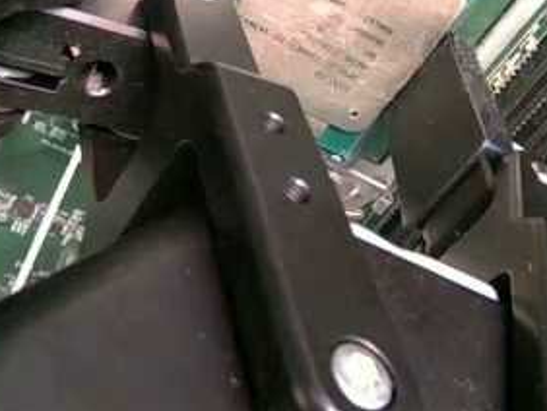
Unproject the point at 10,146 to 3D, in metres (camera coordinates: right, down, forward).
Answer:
(-0.060, -0.014, 0.175)

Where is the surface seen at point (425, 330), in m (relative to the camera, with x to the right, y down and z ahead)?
(0.017, 0.014, 0.086)

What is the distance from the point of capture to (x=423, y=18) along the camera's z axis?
0.470ft

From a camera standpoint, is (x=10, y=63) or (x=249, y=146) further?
(x=10, y=63)

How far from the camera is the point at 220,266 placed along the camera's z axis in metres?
0.079

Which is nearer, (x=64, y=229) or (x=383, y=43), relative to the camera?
(x=383, y=43)

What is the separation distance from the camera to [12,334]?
0.204ft

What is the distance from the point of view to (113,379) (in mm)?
64

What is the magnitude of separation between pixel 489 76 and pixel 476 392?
0.096m

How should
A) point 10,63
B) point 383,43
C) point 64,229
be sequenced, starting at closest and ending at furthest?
point 10,63 < point 383,43 < point 64,229

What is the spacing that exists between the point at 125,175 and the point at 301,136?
0.032 metres

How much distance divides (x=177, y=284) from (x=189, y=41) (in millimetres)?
39

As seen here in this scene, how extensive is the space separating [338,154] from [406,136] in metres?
0.021

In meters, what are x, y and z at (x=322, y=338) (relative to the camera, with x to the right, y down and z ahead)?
(0.004, 0.011, 0.068)

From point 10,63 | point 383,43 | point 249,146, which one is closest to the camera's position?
point 249,146

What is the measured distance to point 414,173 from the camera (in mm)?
144

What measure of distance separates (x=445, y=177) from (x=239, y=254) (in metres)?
0.068

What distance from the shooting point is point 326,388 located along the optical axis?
0.064 m

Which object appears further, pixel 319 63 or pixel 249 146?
pixel 319 63

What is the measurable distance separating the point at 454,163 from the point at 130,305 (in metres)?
0.079

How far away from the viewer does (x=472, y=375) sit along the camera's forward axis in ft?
0.278

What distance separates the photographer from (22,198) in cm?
18.5

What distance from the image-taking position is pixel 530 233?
4.20 inches
